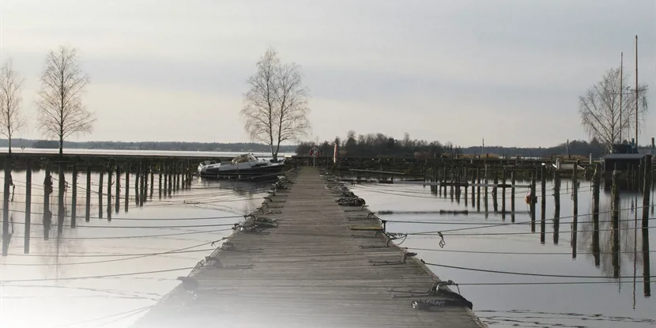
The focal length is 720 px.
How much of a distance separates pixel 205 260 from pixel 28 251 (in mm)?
9481

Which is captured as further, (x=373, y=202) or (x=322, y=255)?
(x=373, y=202)

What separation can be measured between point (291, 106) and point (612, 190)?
146 feet

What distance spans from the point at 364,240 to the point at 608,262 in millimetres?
9247

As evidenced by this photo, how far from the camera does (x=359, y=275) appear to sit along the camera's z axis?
11562 millimetres

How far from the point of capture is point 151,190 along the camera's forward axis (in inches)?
1608

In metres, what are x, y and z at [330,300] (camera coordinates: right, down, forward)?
(0.04, 1.87, 9.90)

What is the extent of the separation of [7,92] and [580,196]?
45153mm

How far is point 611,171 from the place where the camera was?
54375 mm

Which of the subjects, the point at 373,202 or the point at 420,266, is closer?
the point at 420,266

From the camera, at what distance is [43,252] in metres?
19.7

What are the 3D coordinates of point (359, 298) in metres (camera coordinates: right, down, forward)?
(0.43, 1.87, 10.05)

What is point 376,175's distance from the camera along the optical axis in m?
64.1

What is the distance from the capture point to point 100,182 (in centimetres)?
3178

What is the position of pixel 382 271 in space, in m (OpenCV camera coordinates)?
(0.89, 1.77, 11.90)

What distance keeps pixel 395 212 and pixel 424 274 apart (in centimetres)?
2084

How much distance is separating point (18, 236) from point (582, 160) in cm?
6254

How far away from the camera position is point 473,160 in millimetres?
63031

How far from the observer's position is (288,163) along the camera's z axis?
6303cm

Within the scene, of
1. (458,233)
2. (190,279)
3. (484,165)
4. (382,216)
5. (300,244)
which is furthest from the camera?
(484,165)

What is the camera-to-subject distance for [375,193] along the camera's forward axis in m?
47.0

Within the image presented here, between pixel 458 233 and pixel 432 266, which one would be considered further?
pixel 458 233

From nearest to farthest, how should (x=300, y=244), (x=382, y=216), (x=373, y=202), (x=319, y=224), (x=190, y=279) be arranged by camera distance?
(x=190, y=279), (x=300, y=244), (x=319, y=224), (x=382, y=216), (x=373, y=202)
